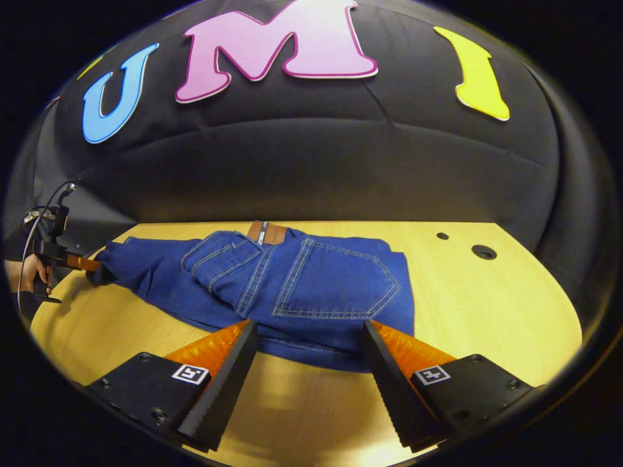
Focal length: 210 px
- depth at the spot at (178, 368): 6.2 cm.
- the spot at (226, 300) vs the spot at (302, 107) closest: The spot at (226, 300).
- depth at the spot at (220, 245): 26.1 cm.
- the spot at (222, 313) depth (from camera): 21.4 cm.
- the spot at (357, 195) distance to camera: 41.5 cm.
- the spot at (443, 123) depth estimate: 27.7 cm.
